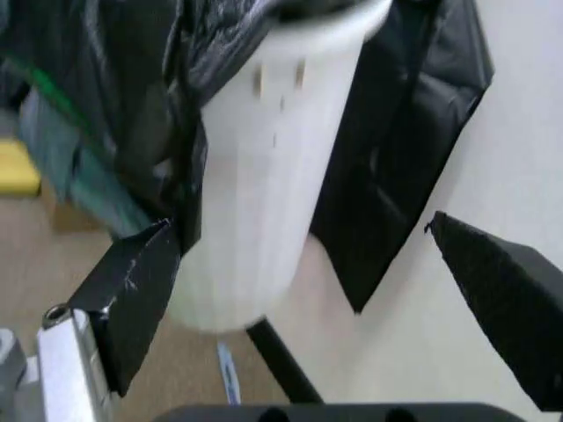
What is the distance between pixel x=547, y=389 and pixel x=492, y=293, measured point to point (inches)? Somewhere around 0.8 inches.
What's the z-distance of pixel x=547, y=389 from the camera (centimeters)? It's 7.0 centimeters away.
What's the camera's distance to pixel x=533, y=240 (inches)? Estimated at 12.3 inches.
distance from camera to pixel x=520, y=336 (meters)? 0.077 meters from the camera.
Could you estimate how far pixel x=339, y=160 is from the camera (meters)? Maybe 0.450 meters.
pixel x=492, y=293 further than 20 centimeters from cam Nope
